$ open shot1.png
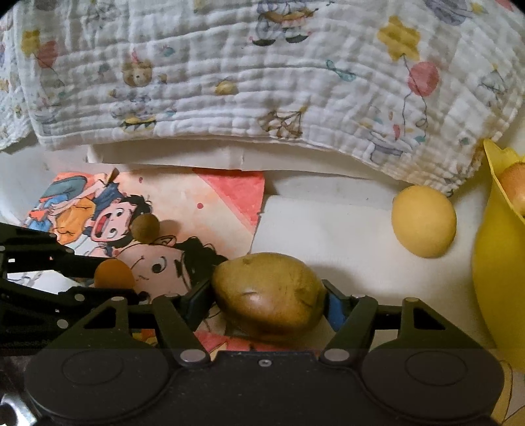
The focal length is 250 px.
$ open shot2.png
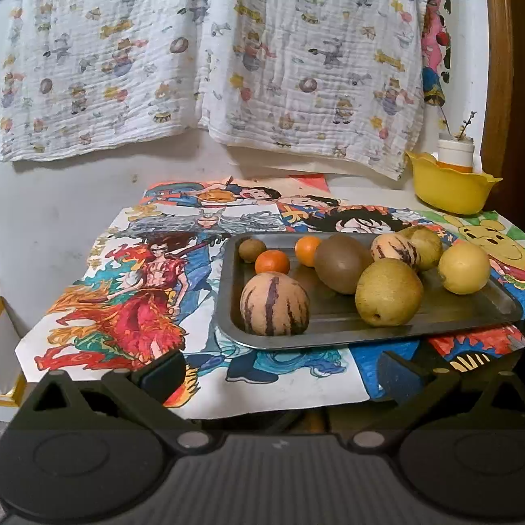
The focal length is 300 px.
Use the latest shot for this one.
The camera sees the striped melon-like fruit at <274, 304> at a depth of 20.0 centimetres.
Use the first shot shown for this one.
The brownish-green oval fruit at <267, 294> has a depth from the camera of 10.7 centimetres.
